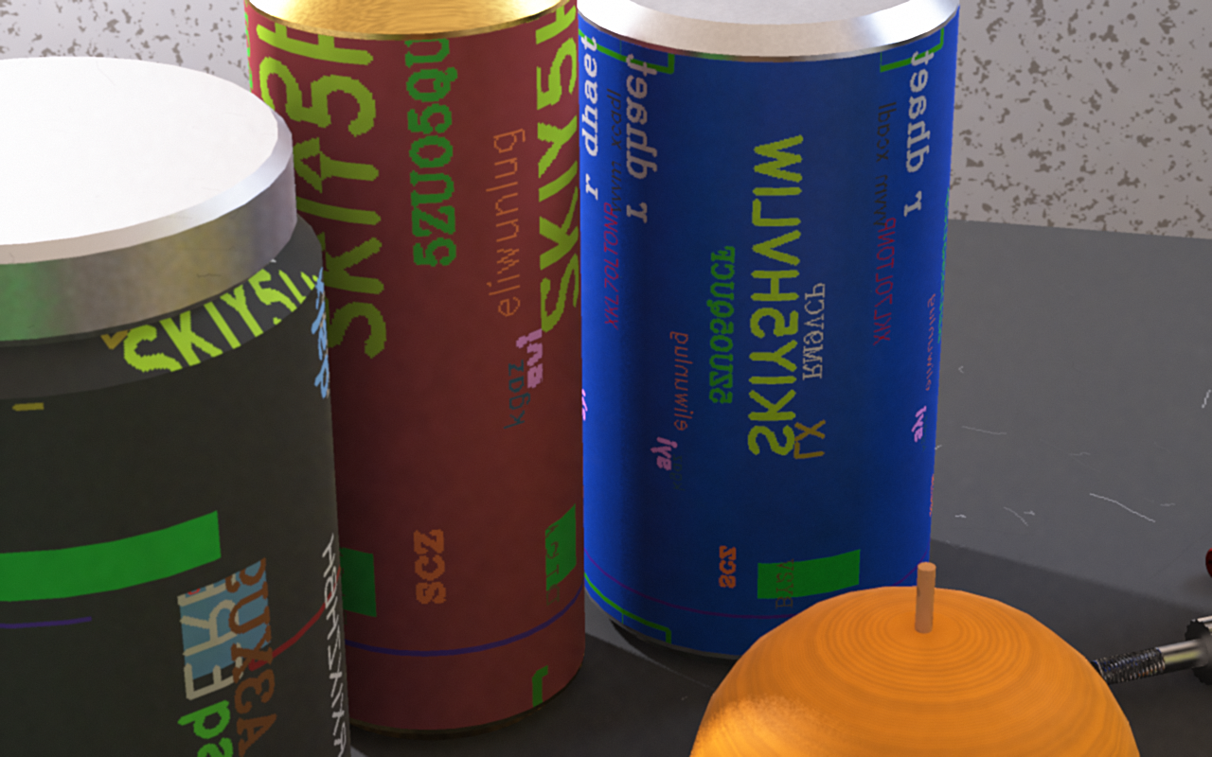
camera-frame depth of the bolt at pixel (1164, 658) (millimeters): 472
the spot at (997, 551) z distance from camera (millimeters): 521
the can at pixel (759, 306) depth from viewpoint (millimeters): 447
